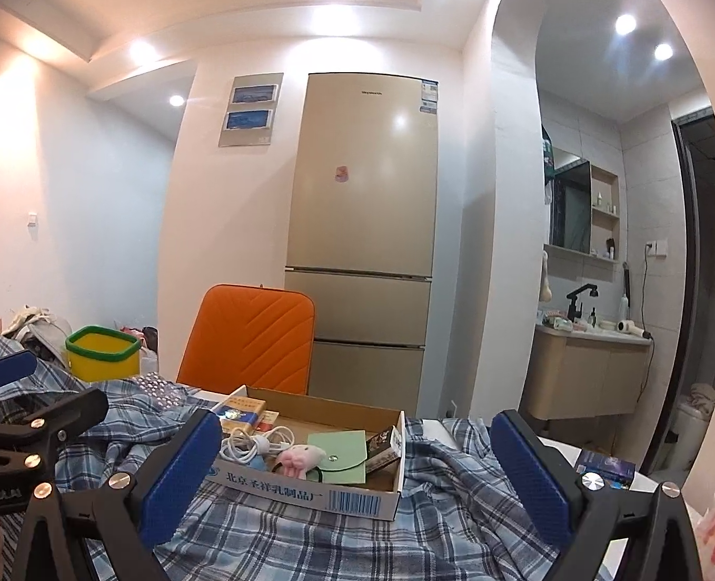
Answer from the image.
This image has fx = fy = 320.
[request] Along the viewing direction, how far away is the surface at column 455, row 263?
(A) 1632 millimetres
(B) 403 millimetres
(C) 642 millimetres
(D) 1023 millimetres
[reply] (A) 1632 millimetres
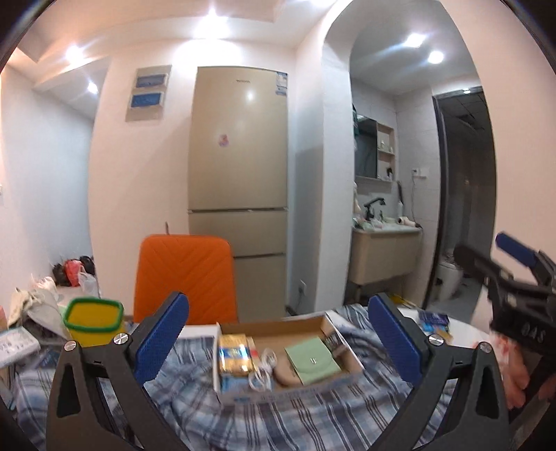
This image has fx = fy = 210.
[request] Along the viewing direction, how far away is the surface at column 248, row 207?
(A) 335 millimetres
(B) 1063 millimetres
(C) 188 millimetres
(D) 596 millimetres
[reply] (B) 1063 millimetres
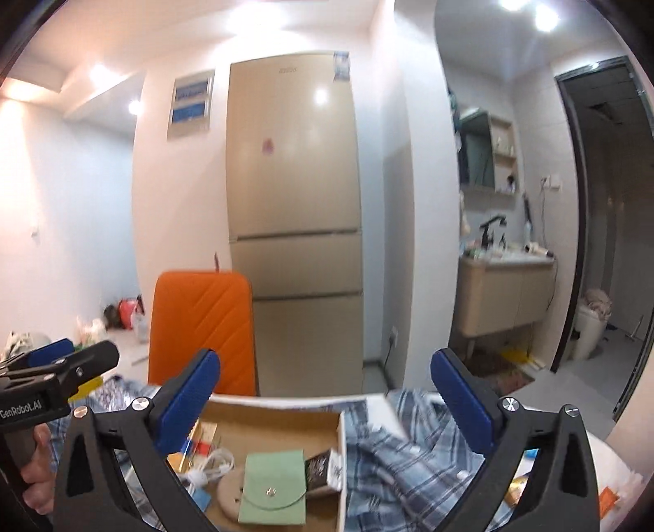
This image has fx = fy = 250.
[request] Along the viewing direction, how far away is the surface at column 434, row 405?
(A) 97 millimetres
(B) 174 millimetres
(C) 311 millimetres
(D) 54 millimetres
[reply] (C) 311 millimetres
